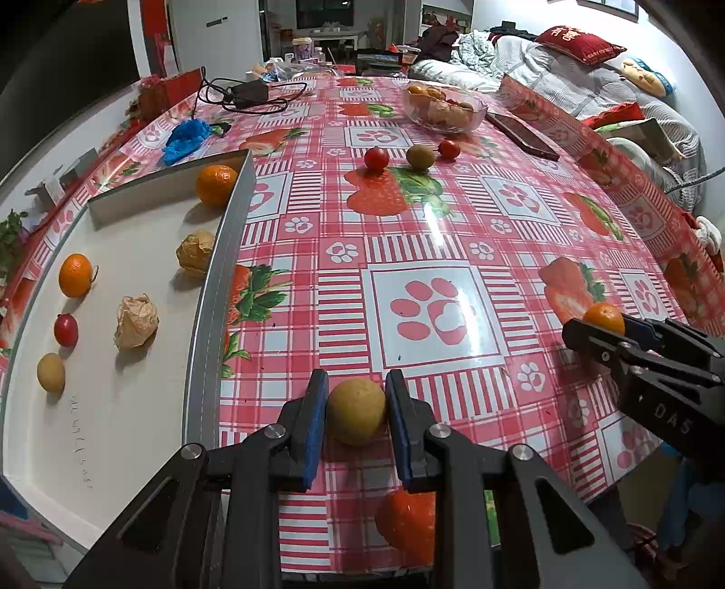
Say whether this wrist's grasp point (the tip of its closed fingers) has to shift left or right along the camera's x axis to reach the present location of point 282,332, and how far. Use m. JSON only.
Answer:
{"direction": "left", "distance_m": 0.038}

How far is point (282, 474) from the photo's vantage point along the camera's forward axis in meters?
0.06

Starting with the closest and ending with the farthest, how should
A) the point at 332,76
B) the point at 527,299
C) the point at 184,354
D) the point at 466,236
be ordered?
the point at 184,354, the point at 527,299, the point at 466,236, the point at 332,76

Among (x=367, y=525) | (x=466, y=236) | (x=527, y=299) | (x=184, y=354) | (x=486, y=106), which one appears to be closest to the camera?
(x=367, y=525)

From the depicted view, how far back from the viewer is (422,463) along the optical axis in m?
0.07

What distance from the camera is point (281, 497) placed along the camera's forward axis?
3.75 inches

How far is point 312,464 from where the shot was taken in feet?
0.23

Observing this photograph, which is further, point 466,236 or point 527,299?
point 466,236

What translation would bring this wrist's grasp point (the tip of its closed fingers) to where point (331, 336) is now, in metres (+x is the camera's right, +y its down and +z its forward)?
(-0.012, -0.021, 0.008)

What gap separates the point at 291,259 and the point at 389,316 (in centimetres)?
7.0

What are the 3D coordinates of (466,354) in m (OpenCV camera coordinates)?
(0.057, 0.023, 0.134)

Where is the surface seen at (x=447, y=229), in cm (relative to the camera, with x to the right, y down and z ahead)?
(6.5, -5.7, 18.5)

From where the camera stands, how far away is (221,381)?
0.405 feet

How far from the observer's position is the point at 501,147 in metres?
0.29

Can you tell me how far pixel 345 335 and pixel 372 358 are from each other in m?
0.02

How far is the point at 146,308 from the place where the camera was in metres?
0.12

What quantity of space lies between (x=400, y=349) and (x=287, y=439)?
0.08 meters

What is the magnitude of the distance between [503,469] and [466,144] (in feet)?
1.14

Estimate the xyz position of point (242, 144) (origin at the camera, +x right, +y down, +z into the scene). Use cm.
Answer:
(-13.6, -19.9, 27.3)

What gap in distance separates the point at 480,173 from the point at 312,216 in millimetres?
181

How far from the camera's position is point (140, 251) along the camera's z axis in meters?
0.17

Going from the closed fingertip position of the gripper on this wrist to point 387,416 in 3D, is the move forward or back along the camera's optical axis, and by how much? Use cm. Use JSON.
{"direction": "back", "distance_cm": 2.8}

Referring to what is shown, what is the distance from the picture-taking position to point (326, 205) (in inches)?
7.78

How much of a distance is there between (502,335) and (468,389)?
0.131 feet

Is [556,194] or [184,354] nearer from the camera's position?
[184,354]

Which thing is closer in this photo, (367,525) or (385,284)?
(367,525)

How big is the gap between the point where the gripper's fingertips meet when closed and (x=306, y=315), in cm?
4.3
